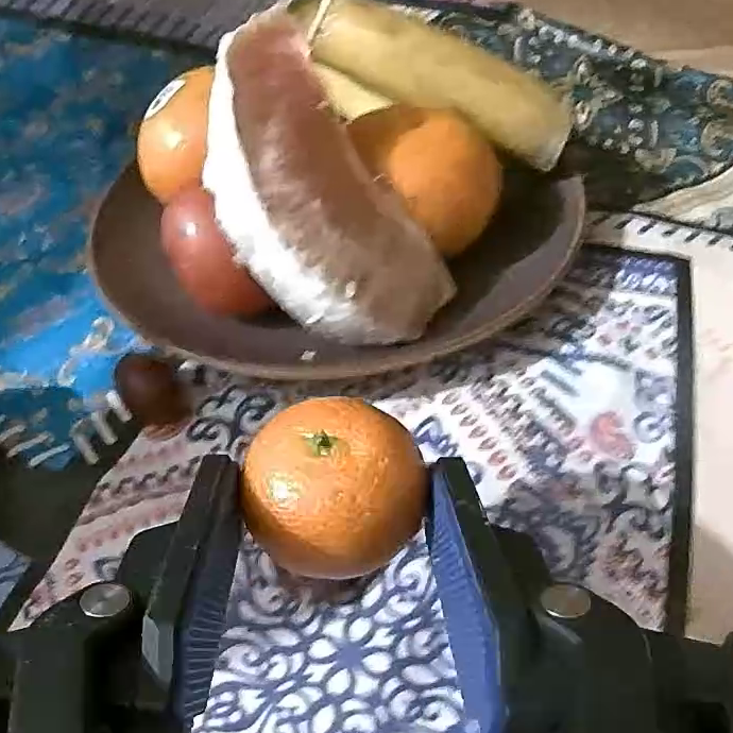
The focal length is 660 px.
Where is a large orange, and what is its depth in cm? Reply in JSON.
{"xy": [331, 479], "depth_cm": 11.0}
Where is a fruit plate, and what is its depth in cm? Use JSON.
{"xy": [532, 240], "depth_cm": 22.7}
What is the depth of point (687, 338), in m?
0.200
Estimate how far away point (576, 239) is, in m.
0.214
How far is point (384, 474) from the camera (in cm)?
11.1
